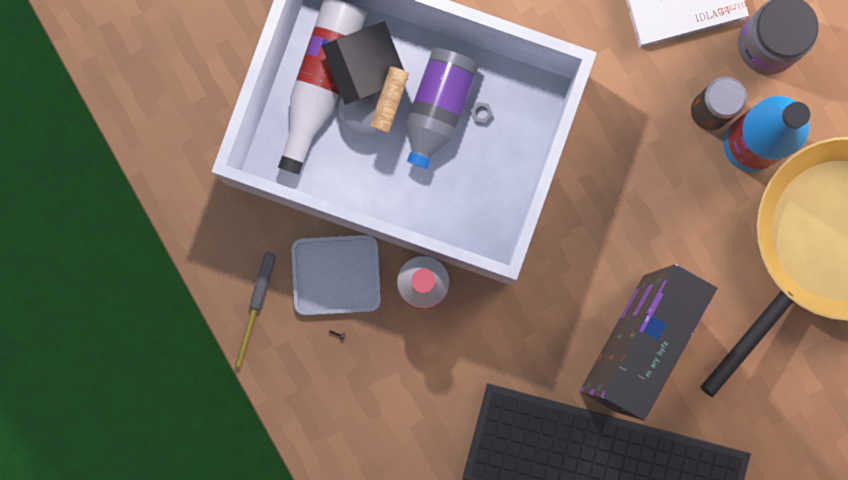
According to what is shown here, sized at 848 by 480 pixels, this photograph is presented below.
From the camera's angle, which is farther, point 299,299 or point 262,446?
point 262,446

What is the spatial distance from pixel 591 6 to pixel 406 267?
1.468 ft

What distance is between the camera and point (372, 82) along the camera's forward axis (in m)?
2.335

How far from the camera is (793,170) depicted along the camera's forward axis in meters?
2.422

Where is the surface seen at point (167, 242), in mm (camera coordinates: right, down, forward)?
(-341, 3, 2437)

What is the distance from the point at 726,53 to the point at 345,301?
607 millimetres

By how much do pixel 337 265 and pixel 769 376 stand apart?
0.590 m

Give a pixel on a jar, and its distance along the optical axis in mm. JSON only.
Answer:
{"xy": [778, 35], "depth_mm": 2318}

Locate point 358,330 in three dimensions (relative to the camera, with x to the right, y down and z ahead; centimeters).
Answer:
(-8.7, 12.0, 243.0)

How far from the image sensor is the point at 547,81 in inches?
96.35

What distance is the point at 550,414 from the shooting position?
2406 millimetres

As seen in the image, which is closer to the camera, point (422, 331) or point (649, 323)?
point (649, 323)

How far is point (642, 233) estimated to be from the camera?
7.998 feet

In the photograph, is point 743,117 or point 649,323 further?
point 743,117

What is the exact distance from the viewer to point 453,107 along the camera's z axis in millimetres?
2386

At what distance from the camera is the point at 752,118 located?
2253 mm

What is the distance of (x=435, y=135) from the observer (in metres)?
2.382

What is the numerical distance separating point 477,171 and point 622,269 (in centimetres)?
23.2
